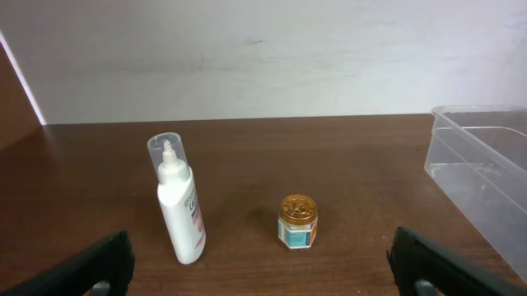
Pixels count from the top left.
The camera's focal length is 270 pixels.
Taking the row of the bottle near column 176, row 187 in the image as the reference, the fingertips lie below it.
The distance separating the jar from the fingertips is 19 cm.
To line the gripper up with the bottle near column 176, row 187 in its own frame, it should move 8 cm to the left and 6 cm down.
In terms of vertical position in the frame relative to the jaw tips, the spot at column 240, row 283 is further down.
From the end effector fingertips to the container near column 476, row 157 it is 32 cm.
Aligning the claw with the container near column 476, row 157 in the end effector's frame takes 24 cm to the right and 7 cm down.
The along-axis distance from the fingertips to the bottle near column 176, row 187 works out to 13 cm.
